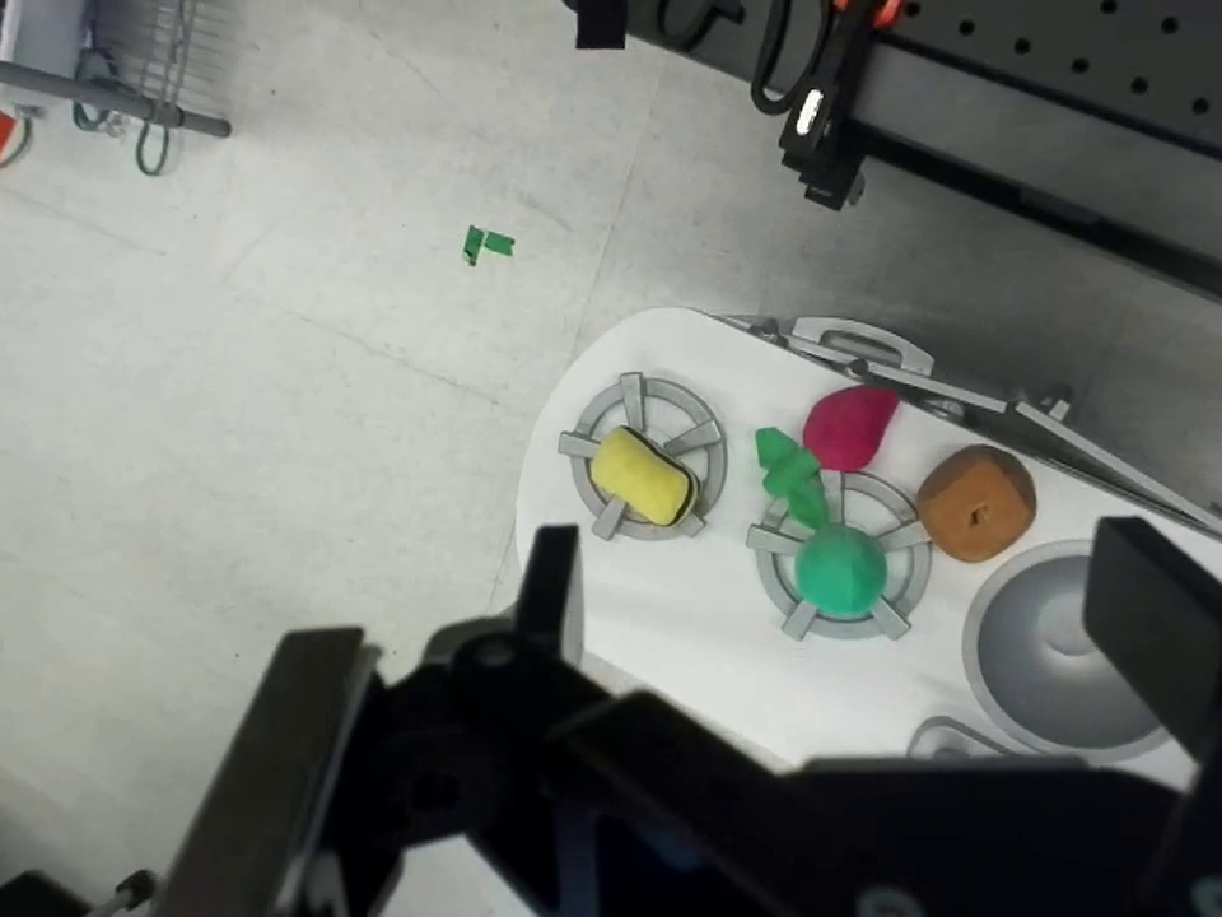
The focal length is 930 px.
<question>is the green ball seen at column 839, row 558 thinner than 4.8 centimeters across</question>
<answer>No.</answer>
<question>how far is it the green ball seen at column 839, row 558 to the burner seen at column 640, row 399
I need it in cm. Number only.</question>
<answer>21.8</answer>
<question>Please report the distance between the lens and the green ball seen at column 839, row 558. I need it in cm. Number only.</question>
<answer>68.8</answer>
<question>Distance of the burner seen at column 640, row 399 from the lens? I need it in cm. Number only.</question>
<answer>78.7</answer>
